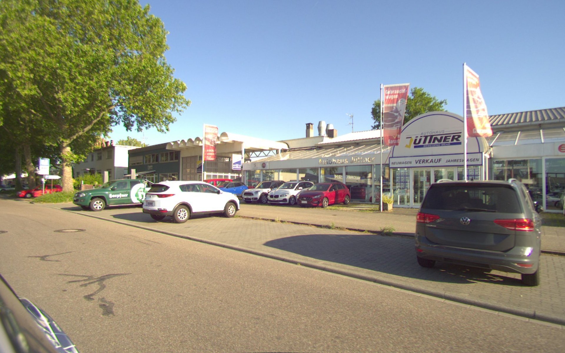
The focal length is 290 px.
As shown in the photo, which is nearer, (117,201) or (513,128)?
(117,201)

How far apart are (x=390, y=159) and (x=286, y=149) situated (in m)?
17.9

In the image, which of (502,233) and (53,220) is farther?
(53,220)

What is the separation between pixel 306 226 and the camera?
36.7 ft

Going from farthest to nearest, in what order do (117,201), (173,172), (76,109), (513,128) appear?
(173,172), (76,109), (513,128), (117,201)

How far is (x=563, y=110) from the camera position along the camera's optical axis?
22.8 metres

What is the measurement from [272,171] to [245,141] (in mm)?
4890

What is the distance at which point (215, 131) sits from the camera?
25.4m

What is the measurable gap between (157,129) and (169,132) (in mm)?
4016

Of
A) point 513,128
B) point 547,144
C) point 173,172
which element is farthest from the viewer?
point 173,172

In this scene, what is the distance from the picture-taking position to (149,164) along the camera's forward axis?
43.3 metres

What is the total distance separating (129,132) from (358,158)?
883 inches

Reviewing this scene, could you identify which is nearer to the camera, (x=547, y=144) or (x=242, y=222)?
(x=242, y=222)

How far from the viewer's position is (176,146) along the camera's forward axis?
111ft

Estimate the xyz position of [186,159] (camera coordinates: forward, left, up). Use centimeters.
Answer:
(3548, 1104, 192)

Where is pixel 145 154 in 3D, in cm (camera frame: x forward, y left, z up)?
(4232, 1916, 299)

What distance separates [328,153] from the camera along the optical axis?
2659cm

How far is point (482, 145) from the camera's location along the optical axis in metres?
13.6

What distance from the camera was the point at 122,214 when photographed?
16.5 metres

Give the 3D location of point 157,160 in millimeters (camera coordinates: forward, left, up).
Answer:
(44285, 18208, 2164)

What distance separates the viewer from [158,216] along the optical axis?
11141mm

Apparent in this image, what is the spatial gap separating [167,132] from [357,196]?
1704 centimetres

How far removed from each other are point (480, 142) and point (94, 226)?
17.1 metres
